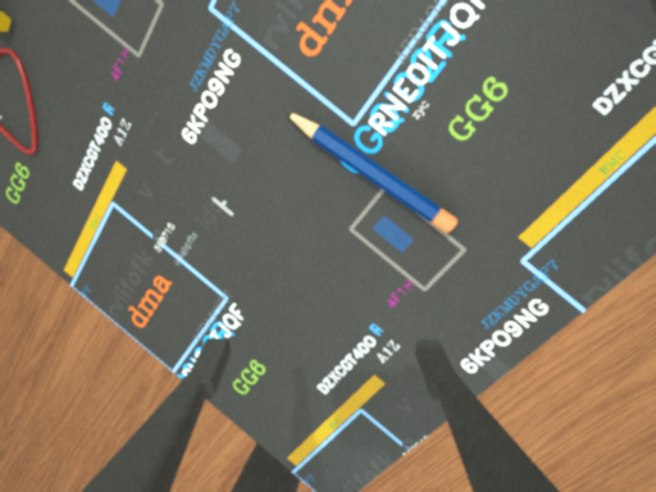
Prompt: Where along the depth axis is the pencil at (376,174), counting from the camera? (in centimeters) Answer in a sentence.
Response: The camera is separated from the pencil at (376,174) by 18.6 cm.

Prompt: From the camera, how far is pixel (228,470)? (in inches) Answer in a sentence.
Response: Along the camera's viewing axis, pixel (228,470) is 47.7 in out.

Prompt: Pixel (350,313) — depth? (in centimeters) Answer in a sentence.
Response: The distance from the camera to pixel (350,313) is 22.0 cm.

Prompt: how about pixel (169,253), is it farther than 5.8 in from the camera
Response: Yes

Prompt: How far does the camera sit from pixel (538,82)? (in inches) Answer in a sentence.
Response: The camera sees pixel (538,82) at a depth of 6.6 in.

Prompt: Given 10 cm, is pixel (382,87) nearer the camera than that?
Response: No

